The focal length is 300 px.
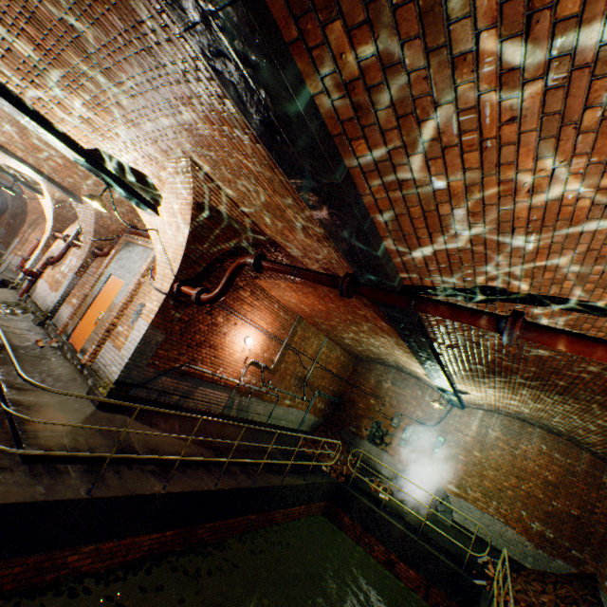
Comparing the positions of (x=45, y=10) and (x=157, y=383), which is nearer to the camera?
(x=45, y=10)

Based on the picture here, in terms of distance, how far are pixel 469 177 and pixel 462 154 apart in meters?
0.23

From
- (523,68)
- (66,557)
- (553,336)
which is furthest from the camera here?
(66,557)

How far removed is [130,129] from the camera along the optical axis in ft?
14.1

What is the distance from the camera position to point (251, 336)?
902cm

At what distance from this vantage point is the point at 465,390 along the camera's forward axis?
353 inches

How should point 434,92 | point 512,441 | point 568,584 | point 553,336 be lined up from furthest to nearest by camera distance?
point 512,441
point 568,584
point 553,336
point 434,92

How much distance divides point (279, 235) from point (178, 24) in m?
3.70

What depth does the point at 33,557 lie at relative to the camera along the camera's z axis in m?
3.90

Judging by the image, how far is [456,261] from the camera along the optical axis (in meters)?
3.22

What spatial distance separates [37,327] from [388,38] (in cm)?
1147

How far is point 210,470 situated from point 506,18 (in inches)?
310

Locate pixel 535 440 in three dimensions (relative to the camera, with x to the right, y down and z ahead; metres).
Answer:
(7.91, 4.67, 10.35)

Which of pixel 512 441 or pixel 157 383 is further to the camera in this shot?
pixel 512 441

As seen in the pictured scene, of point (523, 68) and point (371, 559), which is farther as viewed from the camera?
point (371, 559)

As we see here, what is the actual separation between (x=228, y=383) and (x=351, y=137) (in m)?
7.88

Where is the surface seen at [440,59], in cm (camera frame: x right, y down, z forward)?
(73, -130, 161)

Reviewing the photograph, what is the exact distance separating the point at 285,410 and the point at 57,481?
25.5 feet

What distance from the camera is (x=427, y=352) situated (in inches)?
241

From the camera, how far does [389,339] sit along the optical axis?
325 inches

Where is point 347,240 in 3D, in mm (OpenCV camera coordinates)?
(478, -684, 3289)

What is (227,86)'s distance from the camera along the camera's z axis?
2061 mm

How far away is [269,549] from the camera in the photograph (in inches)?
334
